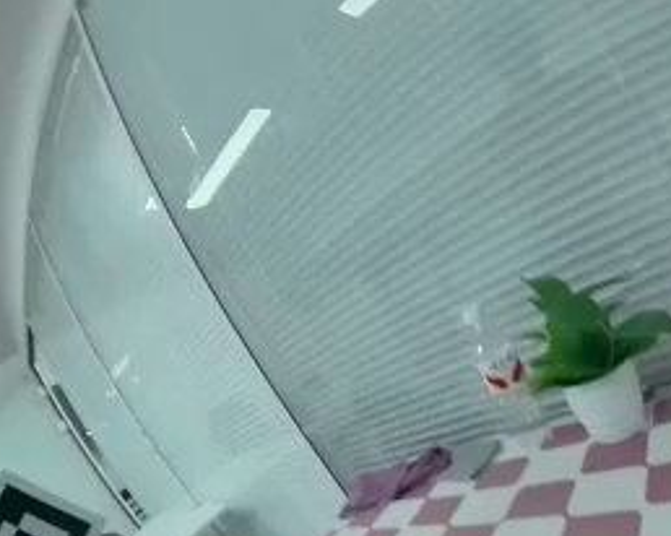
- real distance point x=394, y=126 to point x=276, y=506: 118 cm
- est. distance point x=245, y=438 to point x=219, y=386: 18 cm
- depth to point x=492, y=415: 62 cm
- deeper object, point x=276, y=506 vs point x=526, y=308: point x=276, y=506
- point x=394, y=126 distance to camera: 65 cm
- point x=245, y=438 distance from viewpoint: 116 cm
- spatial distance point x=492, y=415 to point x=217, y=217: 75 cm
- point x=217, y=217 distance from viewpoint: 98 cm
